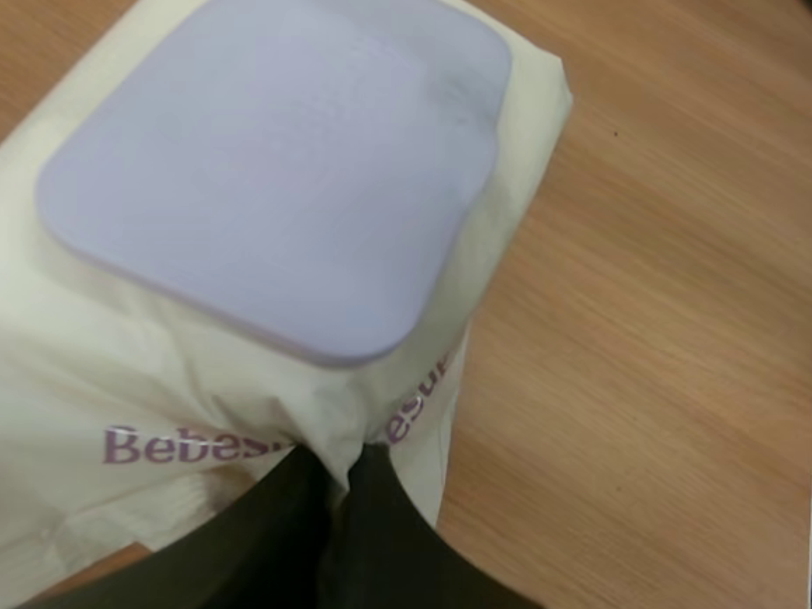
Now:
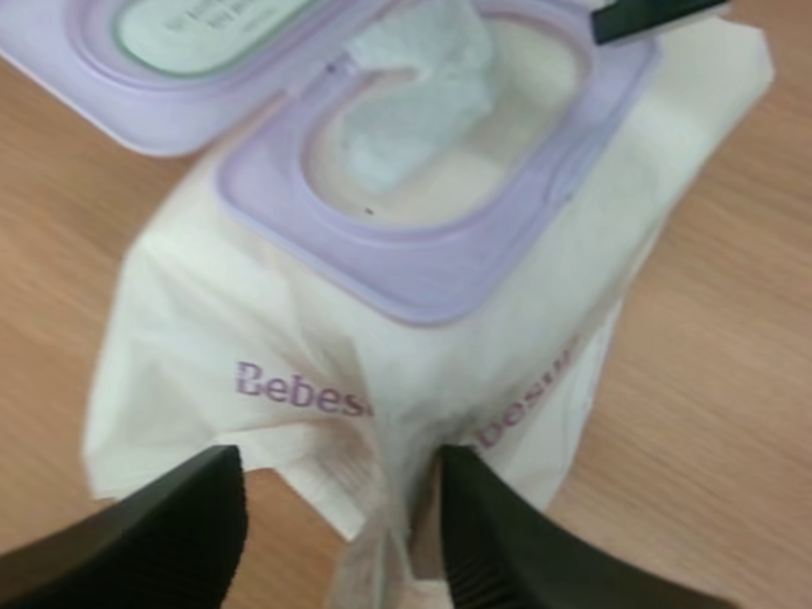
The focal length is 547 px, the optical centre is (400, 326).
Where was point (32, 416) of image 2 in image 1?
out of view
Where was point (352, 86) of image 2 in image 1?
moved
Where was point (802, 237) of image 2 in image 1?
[599, 284]
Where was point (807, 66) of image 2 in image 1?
[607, 136]
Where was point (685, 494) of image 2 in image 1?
[483, 532]
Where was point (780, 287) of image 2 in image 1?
[578, 329]
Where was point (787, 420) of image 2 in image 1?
[578, 456]
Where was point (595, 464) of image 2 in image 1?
hidden
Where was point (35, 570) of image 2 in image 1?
on the gripper
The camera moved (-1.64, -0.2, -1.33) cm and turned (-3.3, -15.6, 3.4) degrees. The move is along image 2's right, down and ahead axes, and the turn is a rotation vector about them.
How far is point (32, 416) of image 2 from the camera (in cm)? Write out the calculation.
Match in image 1: out of view, so can't triangulate
Depth by eye ≈ 18.1 cm
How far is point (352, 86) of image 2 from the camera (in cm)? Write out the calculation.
Match in image 1: it moved, so can't triangulate
Depth by eye ≈ 13.7 cm
